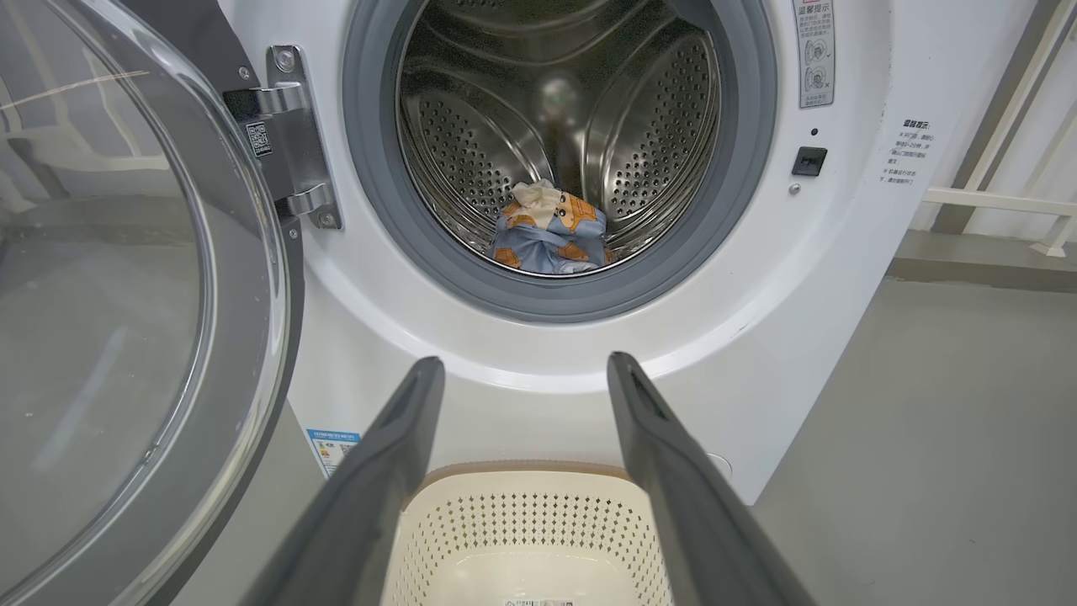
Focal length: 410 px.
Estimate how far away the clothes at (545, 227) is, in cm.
47.8
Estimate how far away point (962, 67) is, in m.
0.248
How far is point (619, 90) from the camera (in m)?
0.560
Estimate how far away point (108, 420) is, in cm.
19.7
